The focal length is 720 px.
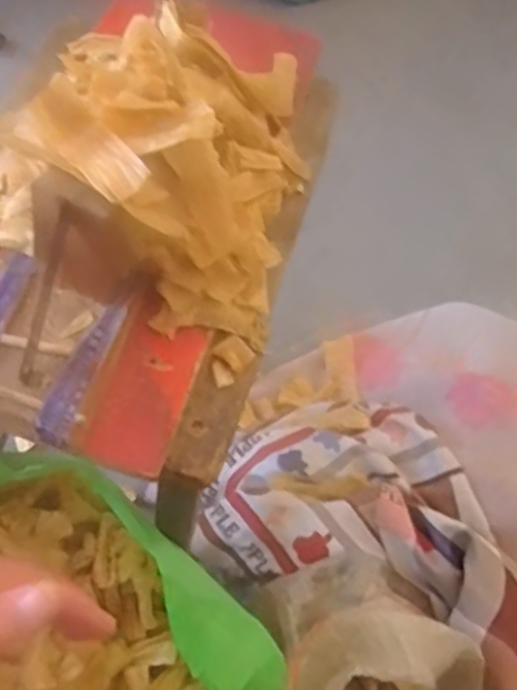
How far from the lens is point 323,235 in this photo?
1.106 m

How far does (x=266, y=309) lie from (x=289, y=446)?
351 mm

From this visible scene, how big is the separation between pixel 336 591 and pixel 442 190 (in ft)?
2.313

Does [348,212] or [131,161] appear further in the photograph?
[348,212]

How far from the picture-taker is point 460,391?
870 millimetres

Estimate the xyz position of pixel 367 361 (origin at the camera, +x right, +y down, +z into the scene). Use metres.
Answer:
(0.131, 0.019, 0.910)

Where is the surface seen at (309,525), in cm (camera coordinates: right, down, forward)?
(4.6, 16.7, 69.0)

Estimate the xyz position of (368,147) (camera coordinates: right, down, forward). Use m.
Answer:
(0.176, -0.323, 1.188)

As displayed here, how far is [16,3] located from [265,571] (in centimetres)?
105.7

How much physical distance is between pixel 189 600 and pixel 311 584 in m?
0.206

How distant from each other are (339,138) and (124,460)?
0.922 meters

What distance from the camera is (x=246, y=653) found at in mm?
532

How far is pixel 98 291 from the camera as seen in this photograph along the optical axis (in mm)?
408

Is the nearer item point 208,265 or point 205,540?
point 208,265

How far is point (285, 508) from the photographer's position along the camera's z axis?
2.305 feet

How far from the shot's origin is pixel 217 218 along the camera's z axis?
0.395m

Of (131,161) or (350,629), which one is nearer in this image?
(131,161)

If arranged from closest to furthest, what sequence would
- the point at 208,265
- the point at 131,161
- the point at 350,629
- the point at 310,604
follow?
1. the point at 131,161
2. the point at 208,265
3. the point at 350,629
4. the point at 310,604

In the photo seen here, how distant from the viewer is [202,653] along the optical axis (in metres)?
0.487

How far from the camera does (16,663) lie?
0.470 metres

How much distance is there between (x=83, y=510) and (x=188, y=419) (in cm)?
19.5

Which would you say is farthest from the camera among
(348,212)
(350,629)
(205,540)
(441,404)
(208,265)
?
(348,212)

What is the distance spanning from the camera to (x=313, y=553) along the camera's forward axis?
26.81 inches
